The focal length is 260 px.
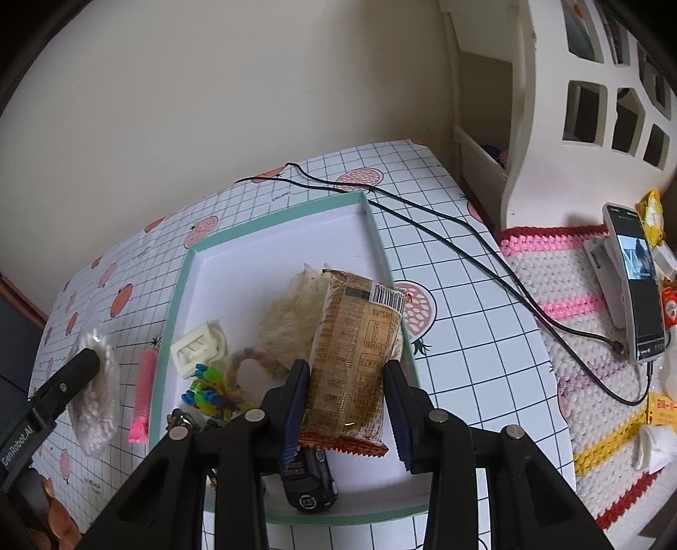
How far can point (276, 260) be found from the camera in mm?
276

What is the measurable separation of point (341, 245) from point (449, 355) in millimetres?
153

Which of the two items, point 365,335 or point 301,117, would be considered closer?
point 365,335

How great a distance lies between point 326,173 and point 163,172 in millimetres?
363

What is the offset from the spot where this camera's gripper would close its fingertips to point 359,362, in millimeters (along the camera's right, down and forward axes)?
(6, -8, -15)

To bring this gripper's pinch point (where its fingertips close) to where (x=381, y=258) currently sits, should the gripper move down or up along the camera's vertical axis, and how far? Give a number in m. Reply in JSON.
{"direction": "up", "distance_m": 0.072}

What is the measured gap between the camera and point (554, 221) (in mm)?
212

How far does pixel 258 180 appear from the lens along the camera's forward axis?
1.335 feet

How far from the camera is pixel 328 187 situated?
339mm

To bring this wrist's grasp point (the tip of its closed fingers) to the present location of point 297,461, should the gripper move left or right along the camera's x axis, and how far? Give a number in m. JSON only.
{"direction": "left", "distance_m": 0.030}

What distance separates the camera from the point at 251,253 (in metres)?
0.29

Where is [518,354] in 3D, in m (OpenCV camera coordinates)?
(0.138, 0.044, 0.168)

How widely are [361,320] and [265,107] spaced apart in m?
0.44

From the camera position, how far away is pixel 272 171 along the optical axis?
0.41 meters

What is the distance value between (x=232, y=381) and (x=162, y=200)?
0.52 m

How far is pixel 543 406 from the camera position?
14.0 cm

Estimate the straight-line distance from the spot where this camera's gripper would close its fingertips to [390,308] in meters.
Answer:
0.04

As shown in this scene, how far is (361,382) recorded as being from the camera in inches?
4.36

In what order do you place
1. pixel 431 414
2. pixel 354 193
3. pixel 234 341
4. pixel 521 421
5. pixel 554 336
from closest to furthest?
pixel 431 414 < pixel 521 421 < pixel 554 336 < pixel 234 341 < pixel 354 193

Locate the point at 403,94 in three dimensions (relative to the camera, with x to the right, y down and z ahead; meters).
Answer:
(0.106, -0.357, 0.344)

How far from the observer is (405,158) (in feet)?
1.14

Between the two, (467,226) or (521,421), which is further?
(467,226)

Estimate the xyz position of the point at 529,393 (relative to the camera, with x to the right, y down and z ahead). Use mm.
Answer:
(140, 72, 150)

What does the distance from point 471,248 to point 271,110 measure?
15.59 inches

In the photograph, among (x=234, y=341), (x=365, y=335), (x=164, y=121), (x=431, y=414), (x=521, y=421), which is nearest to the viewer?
(x=431, y=414)

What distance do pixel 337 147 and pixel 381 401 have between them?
457 millimetres

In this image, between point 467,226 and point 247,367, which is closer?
point 247,367
